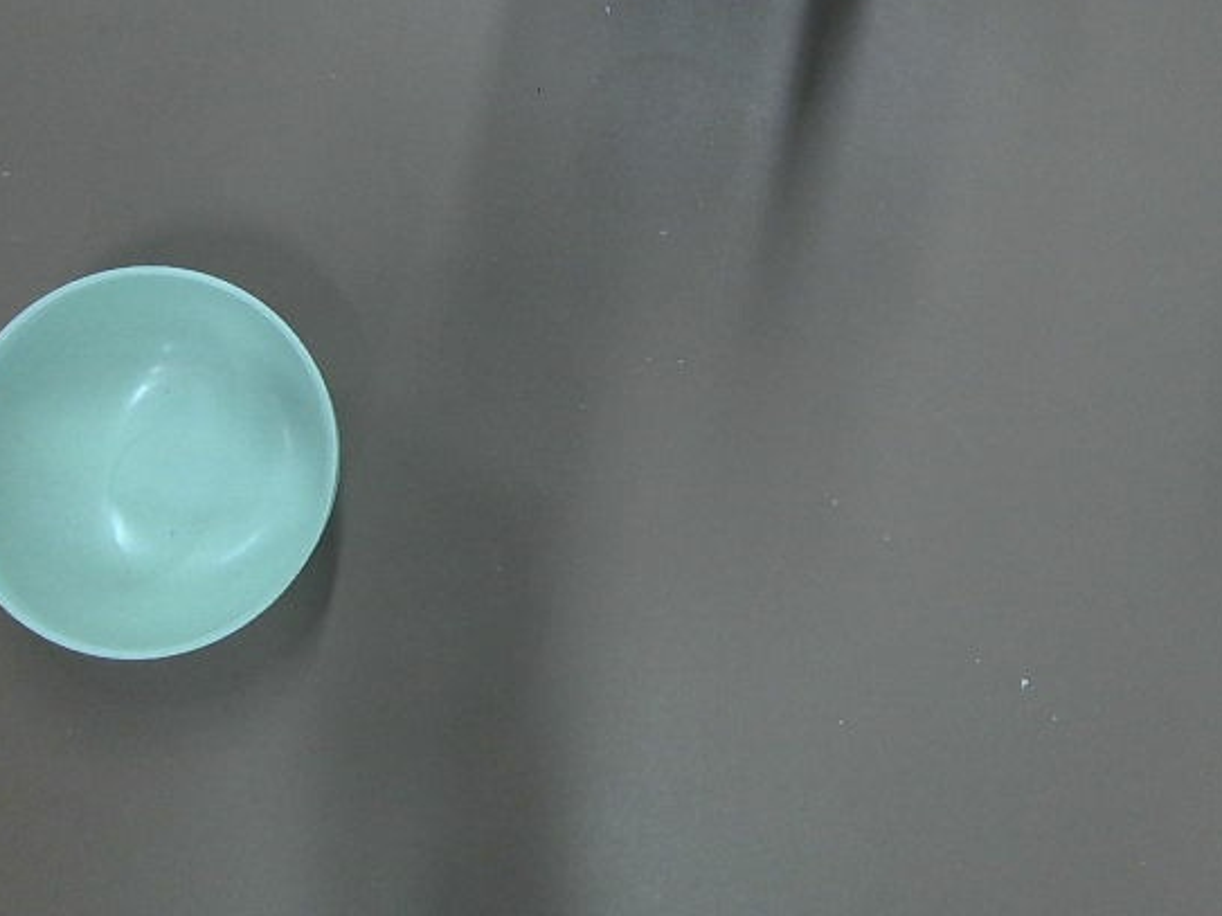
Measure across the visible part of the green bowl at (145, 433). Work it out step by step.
True size ≈ 13.5 cm
Edges: (56, 290), (227, 632)
Size in pixels = √((227 - 56)² + (632 - 290)²) = 382 px
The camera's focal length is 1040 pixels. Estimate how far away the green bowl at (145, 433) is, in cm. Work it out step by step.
Distance = focal length × true size / size in pixels = 1040 × 13.5 / 382 = 36.8 cm
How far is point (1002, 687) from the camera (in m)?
0.403
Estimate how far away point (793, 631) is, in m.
0.406
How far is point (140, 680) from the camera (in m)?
0.404
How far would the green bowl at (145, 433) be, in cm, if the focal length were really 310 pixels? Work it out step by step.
Distance = focal length × true size / size in pixels = 310 × 13.5 / 382 = 11.0 cm
